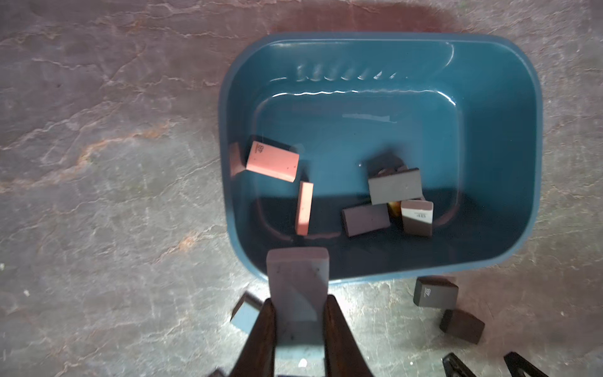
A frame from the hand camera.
Estimate the pink eraser at pixel <271, 161>'s real width, not how big it looks in the image.
1.0 inches

Width of the dark eraser at pixel <365, 219> please.
1.0 inches

What's the biggest dimension of the pink eraser at pixel <271, 161>?
1.7 inches

Checking: how far is the dark eraser at pixel <365, 219> from the black eraser at pixel <436, 292>?
4.6 inches

the pink eraser at pixel <271, 161> or the black eraser at pixel <436, 292> nearer to camera
the pink eraser

Could you estimate how far the dark eraser at pixel <365, 219> is from the camera?
8.2 inches

